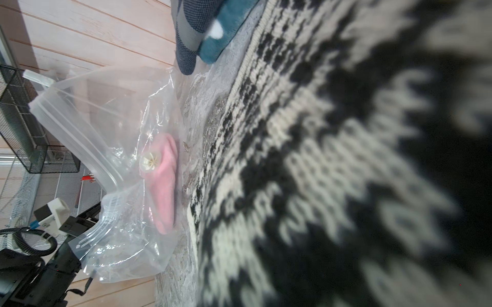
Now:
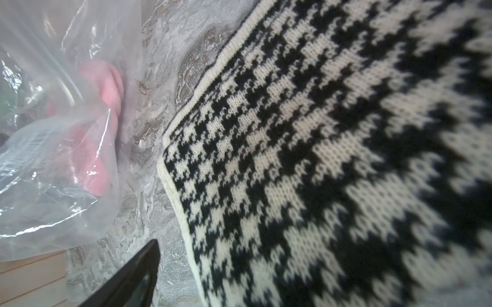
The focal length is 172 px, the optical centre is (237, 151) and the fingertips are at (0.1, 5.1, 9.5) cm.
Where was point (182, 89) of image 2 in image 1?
[206, 146]
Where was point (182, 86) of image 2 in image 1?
[205, 144]
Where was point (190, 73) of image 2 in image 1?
[209, 133]
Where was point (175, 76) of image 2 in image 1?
[201, 136]
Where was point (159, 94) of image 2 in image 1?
[194, 151]
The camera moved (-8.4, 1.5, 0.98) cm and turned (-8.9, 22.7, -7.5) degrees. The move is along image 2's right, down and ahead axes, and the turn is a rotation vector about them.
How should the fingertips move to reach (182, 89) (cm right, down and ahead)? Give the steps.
Match in image 1: (206, 146)
Lens distortion: small
Corrected for the turn = (206, 146) rotated by (8.9, -22.7, 7.5) degrees = (127, 105)
Disparity in x = 127 - 182 = -55 px
Pixels from centre = 127 - 237 = -110 px
Depth = (focal length · move right - pixels from centre · move ahead) / disparity = (172 · (-8.4) - (-110) · 0.98) / (-55) = (-1444.8 - (-107.8)) / (-55) = -1337 / (-55) = 24.3 cm
Right of the camera ≈ -7.6 cm
Down from the camera ≈ -8.2 cm
Offset = (right, down, depth) - fingertips = (-7.6, -8.2, 24.3) - (0.1, 5.1, 9.5) = (-7.7, -13.3, 14.8) cm
Would the fingertips close on that exact spot? no
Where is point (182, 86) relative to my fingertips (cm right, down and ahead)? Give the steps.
Match in image 1: (205, 144)
Lens distortion: small
Corrected for the turn = (205, 144) rotated by (8.9, -22.7, 7.5) degrees = (126, 103)
Disparity in x = 126 - 182 = -56 px
Pixels from centre = 126 - 237 = -111 px
Depth = (focal length · move right - pixels from centre · move ahead) / disparity = (172 · (-8.4) - (-111) · 0.98) / (-56) = (-1444.8 - (-108.78)) / (-56) = -1336.02 / (-56) = 23.9 cm
Right of the camera ≈ -7.6 cm
Down from the camera ≈ -8.4 cm
Offset = (right, down, depth) - fingertips = (-7.6, -8.4, 23.9) - (0.1, 5.1, 9.5) = (-7.7, -13.5, 14.4) cm
Would the fingertips close on that exact spot? no
